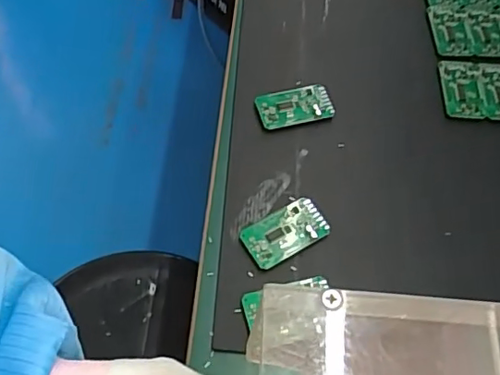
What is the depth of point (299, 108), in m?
0.547
